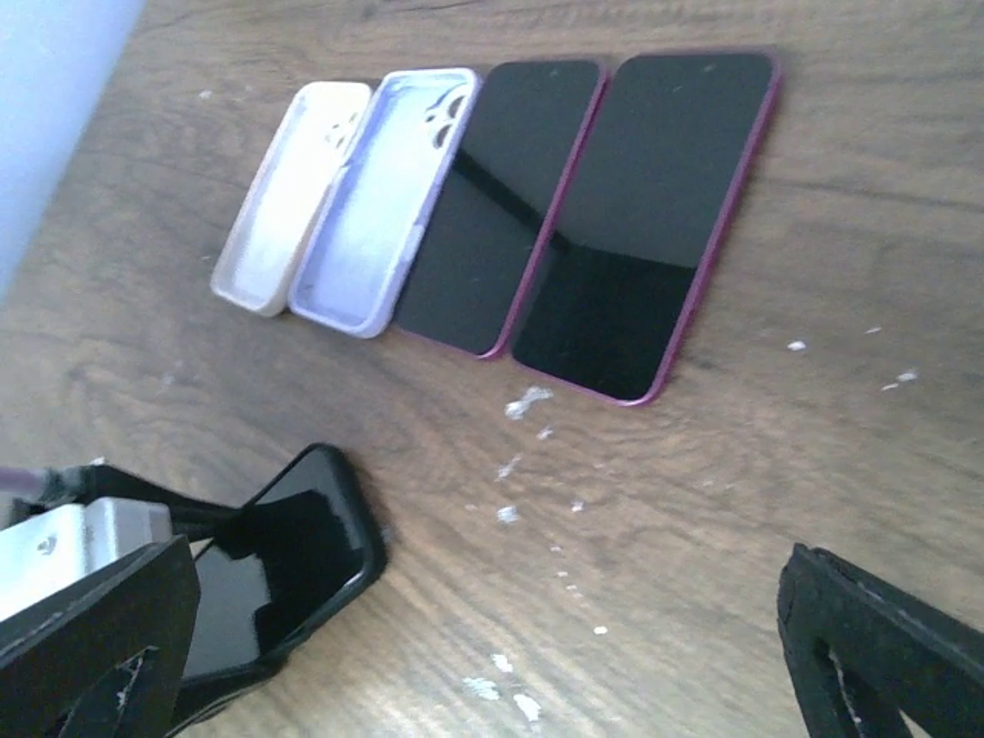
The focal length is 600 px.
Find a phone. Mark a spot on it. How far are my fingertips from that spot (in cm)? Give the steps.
Where the fingertips would meet: pixel (499, 585), depth: about 9.5 cm
Phone: pixel (678, 129), depth: about 24.0 cm
Ahead = object depth - fingertip depth = 24.0 - 9.5 = 14.5 cm
Right of the fingertips: about 7.5 cm
Down from the fingertips: about -13.1 cm
Total distance = sqrt(ahead^2 + right^2 + down^2) = sqrt(14.5^2 + 7.5^2 + (-13.1)^2) = 20.9 cm
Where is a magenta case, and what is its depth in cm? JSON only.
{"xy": [757, 134], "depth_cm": 22.4}
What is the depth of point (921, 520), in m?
0.175
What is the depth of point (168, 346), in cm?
41.6
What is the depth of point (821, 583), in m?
0.082
